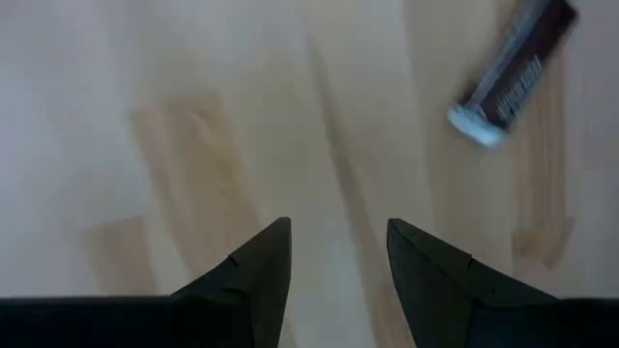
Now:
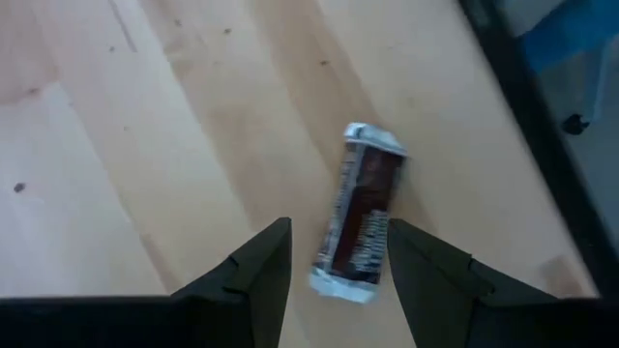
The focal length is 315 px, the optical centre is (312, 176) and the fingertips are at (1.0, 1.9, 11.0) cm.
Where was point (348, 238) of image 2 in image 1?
[503, 81]
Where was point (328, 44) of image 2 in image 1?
out of view
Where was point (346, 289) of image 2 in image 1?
[481, 131]
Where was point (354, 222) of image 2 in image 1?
[513, 66]
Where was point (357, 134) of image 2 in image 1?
out of view
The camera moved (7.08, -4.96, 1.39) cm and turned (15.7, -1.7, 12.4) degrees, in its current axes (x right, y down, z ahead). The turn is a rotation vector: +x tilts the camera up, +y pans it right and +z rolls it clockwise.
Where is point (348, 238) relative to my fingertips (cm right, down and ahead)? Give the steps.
In image 1: (503, 81)
Lens distortion: small
Without the rotation = (503, 81) rotated by (-15.7, 1.7, -12.4) degrees = (489, 131)
Shift in x = 489 - 348 = 141 px
Pixels from centre = 489 - 312 = 177 px
Depth = (focal length × move right - pixels from centre × move ahead) / shift = (315 × 7.08 - 177 × 1.39) / 141 = (2230.2 - 246.03) / 141 = 1984.17 / 141 = 14.1 cm
Right of the camera = (x - centre x) × depth / focal length = (348 - 312) × 14.1 / 315 = 1.6 cm
Down from the camera = (y - centre y) × depth / focal length = (238 - 176) × 14.1 / 315 = 2.8 cm
From the fingertips = (right, down, depth) - fingertips = (1.6, 2.8, 14.1) - (1.0, 1.9, 11.0) = (0.6, 0.9, 3.1) cm
If I closed now, would that point be between the fingertips? no
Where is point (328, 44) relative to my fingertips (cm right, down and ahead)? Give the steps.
In image 1: out of view, so can't triangulate
Estimated depth ≈ 15.2 cm
Right of the camera = (x - centre x) × depth / focal length = (328 - 312) × 15.2 / 315 = 0.8 cm
Down from the camera = (y - centre y) × depth / focal length = (44 - 176) × 15.2 / 315 = -6.4 cm
From the fingertips = (right, down, depth) - fingertips = (0.8, -6.4, 15.2) - (1.0, 1.9, 11.0) = (-0.2, -8.3, 4.2) cm
If I closed now, would that point be between the fingertips? no
